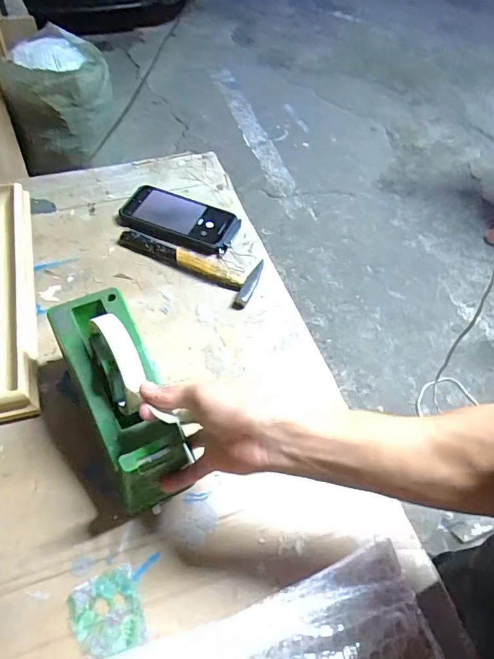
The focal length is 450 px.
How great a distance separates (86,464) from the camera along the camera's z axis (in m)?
0.456

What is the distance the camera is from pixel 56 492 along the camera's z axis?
0.439 m

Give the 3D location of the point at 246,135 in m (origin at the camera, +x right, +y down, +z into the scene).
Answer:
(-0.002, -0.966, 2.261)

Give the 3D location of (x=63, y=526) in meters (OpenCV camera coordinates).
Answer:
(-0.170, 0.183, 0.423)

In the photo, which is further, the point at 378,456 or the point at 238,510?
the point at 238,510

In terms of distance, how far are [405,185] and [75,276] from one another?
182.6 centimetres

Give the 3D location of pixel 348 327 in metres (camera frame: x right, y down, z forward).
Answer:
(0.356, -0.008, 1.587)

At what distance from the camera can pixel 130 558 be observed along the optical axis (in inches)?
16.25

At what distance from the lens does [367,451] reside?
32.6 centimetres

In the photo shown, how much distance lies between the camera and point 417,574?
424 mm

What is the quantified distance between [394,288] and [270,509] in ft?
4.636

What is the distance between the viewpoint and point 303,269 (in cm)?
172.7

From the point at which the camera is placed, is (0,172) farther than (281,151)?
No

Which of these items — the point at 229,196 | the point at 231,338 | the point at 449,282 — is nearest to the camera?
the point at 231,338

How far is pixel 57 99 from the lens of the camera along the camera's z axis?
1282mm

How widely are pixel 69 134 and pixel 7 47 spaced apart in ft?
1.109

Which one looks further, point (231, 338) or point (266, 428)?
point (231, 338)

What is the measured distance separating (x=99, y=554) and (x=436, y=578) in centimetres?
31.3

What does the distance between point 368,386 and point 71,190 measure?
104.9 centimetres

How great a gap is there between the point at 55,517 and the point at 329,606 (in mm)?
257

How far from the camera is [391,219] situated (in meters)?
1.925

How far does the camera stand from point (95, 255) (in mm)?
635

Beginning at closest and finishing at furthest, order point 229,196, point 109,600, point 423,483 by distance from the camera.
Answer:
point 423,483 < point 109,600 < point 229,196
